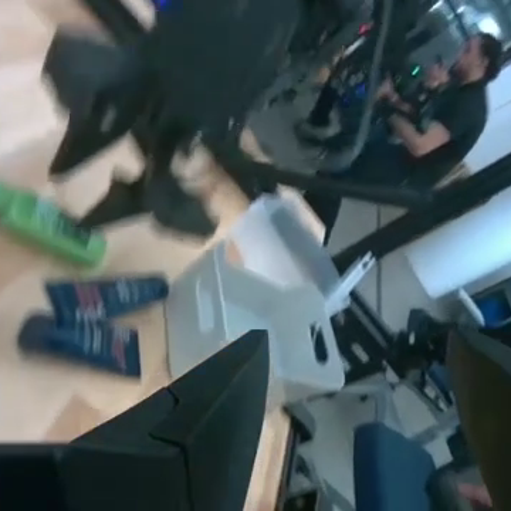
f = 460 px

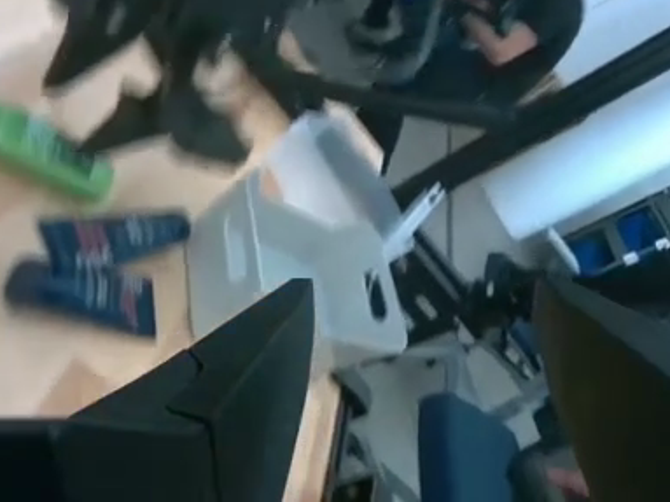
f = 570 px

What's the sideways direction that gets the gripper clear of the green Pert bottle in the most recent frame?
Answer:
Right
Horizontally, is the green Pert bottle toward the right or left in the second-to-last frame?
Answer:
Left
